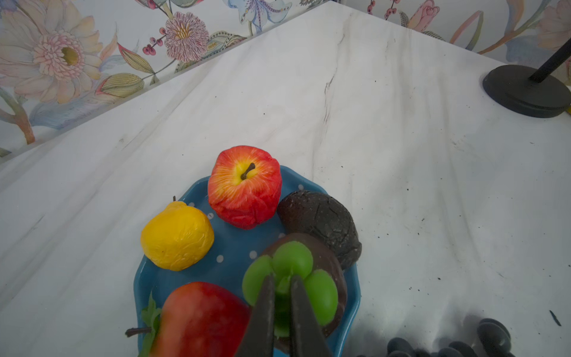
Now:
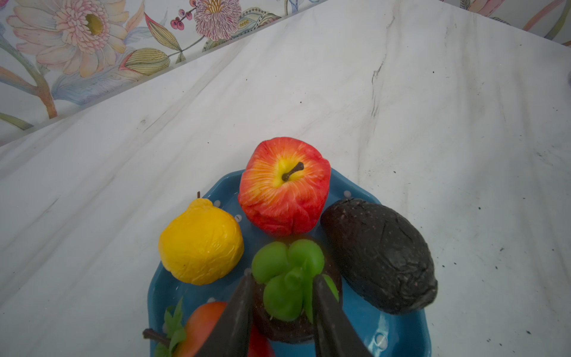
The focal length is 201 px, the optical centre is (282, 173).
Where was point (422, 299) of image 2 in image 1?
[347, 257]
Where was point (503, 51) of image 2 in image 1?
[431, 61]
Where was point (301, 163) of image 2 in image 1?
[252, 163]
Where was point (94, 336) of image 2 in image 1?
[87, 327]
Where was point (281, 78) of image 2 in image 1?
[247, 93]
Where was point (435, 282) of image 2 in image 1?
[359, 244]
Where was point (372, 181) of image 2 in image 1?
[324, 175]
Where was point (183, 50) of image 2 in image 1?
[156, 73]
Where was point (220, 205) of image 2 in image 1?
[194, 206]
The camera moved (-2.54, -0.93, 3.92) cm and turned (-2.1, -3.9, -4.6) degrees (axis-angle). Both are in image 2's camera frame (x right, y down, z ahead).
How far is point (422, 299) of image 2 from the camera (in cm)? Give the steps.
Match in image 1: (347, 257)
Lens distortion: small, but non-square pixels can throw off triangulation
Depth by eye: about 11.1 cm
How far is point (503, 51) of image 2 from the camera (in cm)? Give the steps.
Match in image 1: (431, 61)
Lens distortion: small, but non-square pixels can throw off triangulation
Depth by eye: about 32.4 cm
